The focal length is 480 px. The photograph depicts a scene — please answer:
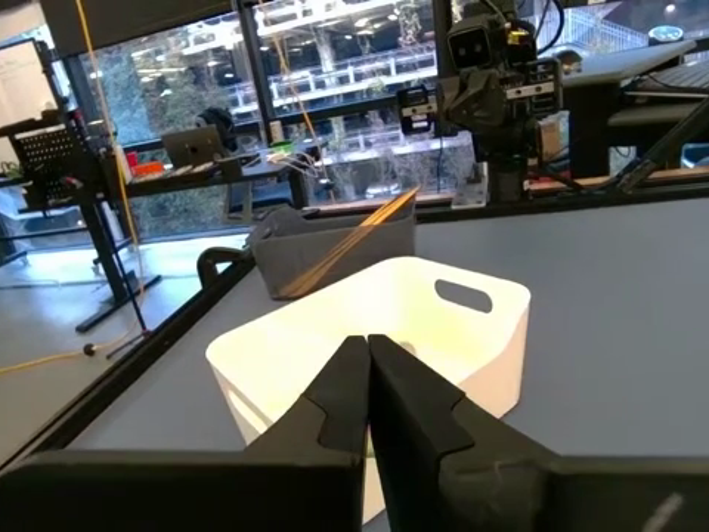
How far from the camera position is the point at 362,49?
294.2cm

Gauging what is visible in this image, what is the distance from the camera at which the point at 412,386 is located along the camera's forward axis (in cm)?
7.9

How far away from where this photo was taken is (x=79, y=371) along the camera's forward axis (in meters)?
2.26

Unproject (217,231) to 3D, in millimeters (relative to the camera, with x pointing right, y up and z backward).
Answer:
(-1037, 262, -3557)

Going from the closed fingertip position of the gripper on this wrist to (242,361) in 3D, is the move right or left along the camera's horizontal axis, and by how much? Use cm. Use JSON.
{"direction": "left", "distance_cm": 8.3}

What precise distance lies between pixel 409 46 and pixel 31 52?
266.0cm

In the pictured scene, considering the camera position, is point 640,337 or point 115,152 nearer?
point 640,337

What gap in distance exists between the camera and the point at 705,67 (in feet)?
3.62

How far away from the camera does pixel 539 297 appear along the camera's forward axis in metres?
0.48

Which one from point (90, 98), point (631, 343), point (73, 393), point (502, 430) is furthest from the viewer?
point (90, 98)

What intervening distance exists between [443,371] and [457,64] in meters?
0.36

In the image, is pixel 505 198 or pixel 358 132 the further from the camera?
pixel 358 132

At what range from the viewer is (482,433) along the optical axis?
0.211 ft

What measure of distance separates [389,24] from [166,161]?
1545 mm

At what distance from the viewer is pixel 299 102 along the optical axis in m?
3.08

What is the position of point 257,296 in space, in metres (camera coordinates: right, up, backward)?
(-0.122, -0.038, -0.594)

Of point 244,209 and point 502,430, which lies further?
point 244,209

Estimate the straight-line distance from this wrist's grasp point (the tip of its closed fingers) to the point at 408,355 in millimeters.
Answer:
18

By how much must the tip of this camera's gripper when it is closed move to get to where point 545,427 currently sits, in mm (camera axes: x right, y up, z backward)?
(122, -85, -210)

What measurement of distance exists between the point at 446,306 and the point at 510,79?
0.933 feet

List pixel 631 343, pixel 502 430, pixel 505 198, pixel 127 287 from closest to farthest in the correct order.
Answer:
pixel 502 430 < pixel 631 343 < pixel 505 198 < pixel 127 287

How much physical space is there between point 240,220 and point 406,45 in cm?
148.2

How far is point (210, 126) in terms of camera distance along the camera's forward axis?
2440 mm

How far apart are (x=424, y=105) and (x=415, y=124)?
2.5 centimetres

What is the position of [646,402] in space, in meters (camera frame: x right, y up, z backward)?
(0.191, -0.090, -0.327)

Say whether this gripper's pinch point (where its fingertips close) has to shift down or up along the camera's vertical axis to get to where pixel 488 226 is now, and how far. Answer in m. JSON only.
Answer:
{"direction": "up", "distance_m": 0.075}

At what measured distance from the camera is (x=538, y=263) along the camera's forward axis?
1.808 ft
